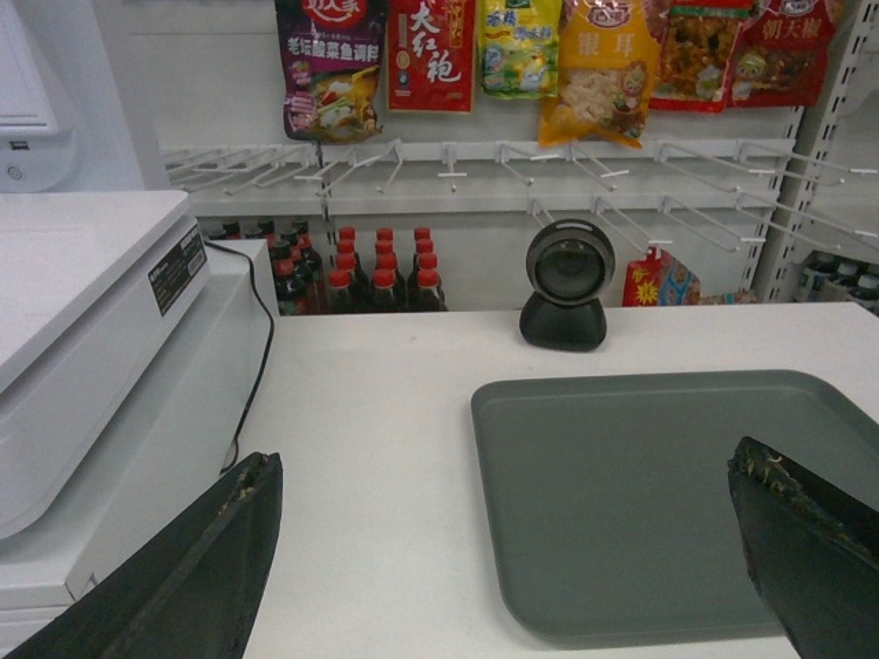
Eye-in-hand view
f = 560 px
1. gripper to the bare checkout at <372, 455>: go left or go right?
Left
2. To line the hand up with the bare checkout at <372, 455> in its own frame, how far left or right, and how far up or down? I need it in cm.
7.1 cm left and 24.7 cm down
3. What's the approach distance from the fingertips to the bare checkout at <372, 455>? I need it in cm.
~27.7 cm
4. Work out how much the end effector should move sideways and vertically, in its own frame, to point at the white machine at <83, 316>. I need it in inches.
7.8 in left and 2.6 in down
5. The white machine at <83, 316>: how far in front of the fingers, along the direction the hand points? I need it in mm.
~183 mm
